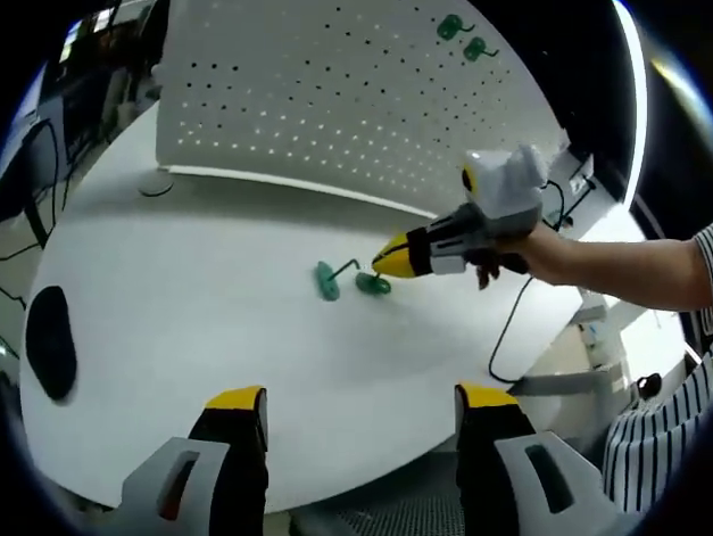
Which is at a greater distance from the camera, pixel 297,151 or the thin hook rod near 333,275?
pixel 297,151
How far back from the lens is pixel 290,104 in centimeters? Round it. Number only.
24
Okay, the white round table near 196,338 versus the white pegboard near 332,88: which one's closer to the camera?
white round table
Tell me how far into the scene pixel 442,443 sits, measured from the camera. Report lengths in centimeters. Round it. Number only.
20
Tell me the distance between the camera and pixel 232,365. Report lengths in centimeters. Round it. Number only.
17
quick q: pixel 520,158 farther from cam than pixel 425,363? True or false?
false
What is the depth value of pixel 386,114 in centimeters? Round it. Number only.
28
